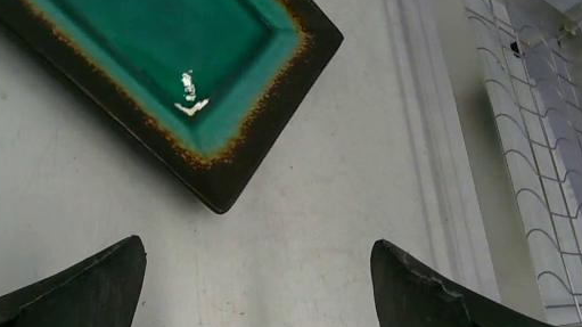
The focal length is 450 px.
Left or right of the claw is the square green dish at <174, 19>? Left
Moving forward 10cm along where it's aimed, does the hand stay short of the square green dish at <174, 19>? (yes/no) Yes
